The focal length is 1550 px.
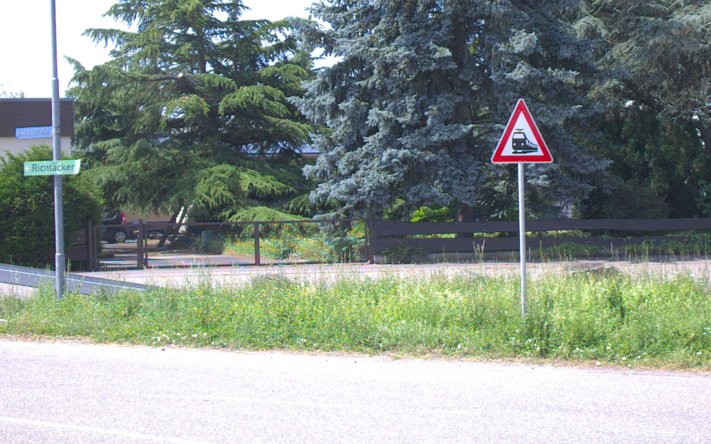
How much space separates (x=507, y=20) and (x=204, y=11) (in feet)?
74.7

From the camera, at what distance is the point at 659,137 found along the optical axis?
41.2 m

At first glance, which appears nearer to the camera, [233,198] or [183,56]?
[233,198]

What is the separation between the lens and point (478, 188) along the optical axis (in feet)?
116

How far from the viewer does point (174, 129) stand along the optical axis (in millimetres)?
58135

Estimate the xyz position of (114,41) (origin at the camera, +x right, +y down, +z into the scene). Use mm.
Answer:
(-9203, -6873, 59265)

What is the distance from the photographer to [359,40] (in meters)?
36.1

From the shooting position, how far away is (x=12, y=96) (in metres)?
44.5

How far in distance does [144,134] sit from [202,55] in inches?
169

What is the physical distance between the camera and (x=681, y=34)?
37752mm

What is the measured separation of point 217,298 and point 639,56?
23.0 m

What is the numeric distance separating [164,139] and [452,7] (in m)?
22.6

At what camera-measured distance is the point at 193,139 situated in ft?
190

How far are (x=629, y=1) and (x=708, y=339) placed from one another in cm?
2608

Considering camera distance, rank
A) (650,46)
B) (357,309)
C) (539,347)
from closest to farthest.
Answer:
(539,347)
(357,309)
(650,46)

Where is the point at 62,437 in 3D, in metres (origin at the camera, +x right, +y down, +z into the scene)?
(-2.03, 1.49, 10.80)

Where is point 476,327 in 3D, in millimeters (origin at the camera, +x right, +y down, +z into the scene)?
(1380, 1195, 17736)

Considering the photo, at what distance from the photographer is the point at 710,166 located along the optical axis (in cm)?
4034

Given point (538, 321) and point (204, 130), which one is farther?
point (204, 130)

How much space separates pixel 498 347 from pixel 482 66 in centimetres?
1964

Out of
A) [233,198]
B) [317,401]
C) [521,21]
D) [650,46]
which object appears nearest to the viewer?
[317,401]

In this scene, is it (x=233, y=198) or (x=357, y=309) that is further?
(x=233, y=198)

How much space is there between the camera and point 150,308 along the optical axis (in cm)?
2091
